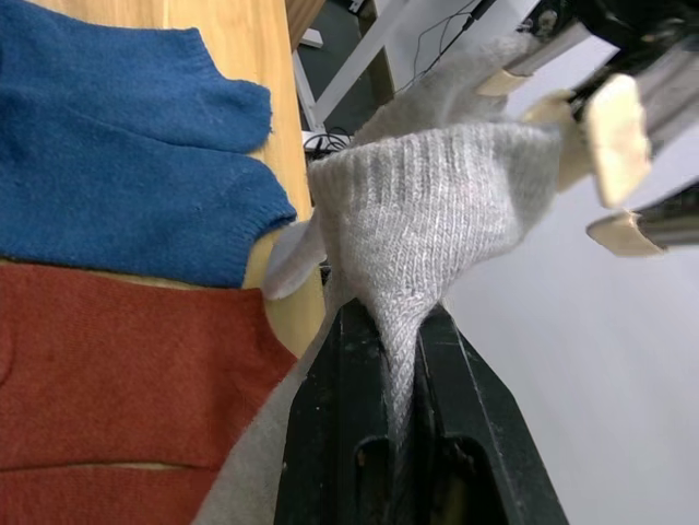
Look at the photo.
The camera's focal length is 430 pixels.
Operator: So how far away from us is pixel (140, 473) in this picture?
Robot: 19.3cm.
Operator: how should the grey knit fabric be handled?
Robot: gently, without stretching or snagging it
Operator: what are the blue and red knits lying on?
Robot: a wooden surface
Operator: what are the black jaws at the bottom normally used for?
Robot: they're used for gripping and holding things.
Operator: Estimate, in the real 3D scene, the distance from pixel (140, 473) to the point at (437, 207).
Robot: 18.9cm.
